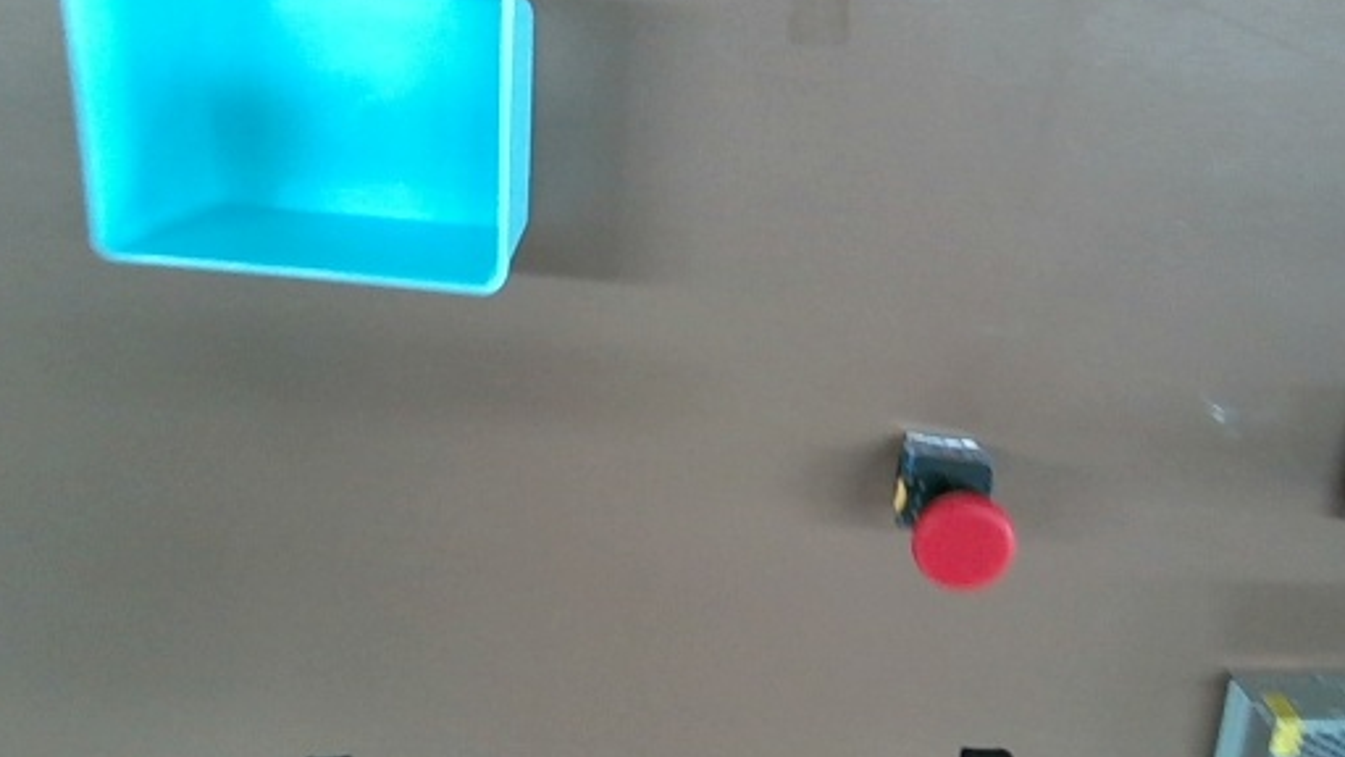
breadth of the red button seen at [962, 537]: 3.8 cm.
the red button seen at [962, 537] camera depth: 37.9 cm.
